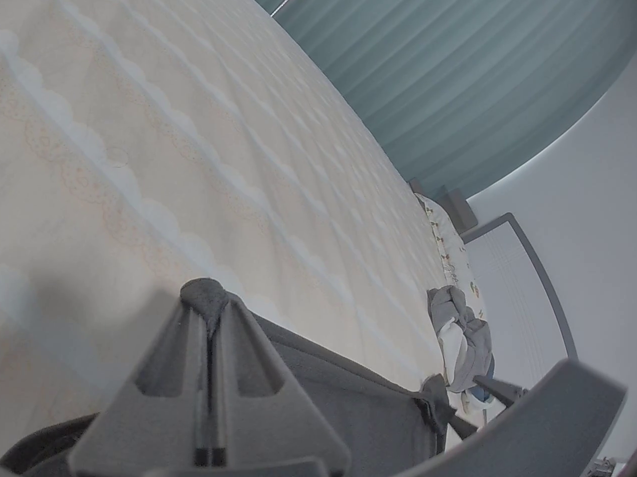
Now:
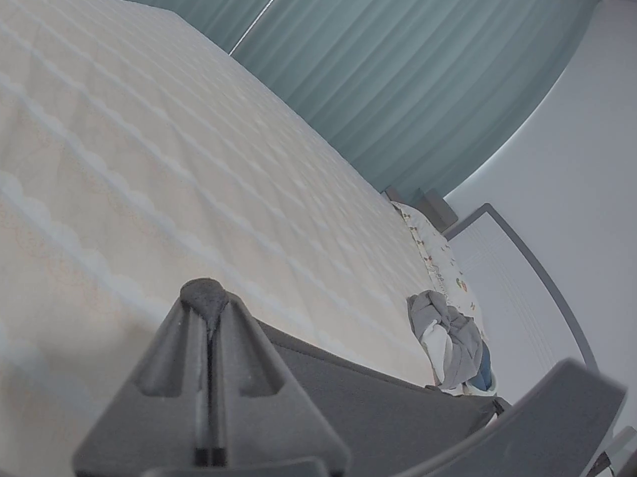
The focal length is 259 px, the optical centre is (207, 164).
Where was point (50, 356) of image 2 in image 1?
[45, 294]
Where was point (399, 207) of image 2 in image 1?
[423, 200]
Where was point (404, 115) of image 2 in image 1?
[441, 107]
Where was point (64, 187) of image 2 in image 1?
[94, 88]
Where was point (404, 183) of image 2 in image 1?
[430, 177]
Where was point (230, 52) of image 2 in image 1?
[272, 13]
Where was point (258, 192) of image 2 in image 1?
[302, 145]
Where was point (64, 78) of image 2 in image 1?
out of view
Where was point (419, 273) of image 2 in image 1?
[436, 269]
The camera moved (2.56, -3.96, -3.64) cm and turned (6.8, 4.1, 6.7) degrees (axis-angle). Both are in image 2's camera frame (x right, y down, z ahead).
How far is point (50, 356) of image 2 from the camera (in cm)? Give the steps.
In image 1: (45, 294)
Lens distortion: too large to triangulate
Estimated depth ≈ 10.9 cm
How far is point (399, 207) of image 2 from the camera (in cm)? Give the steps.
In image 1: (423, 200)
Lens distortion: too large to triangulate
Estimated depth ≈ 120.3 cm
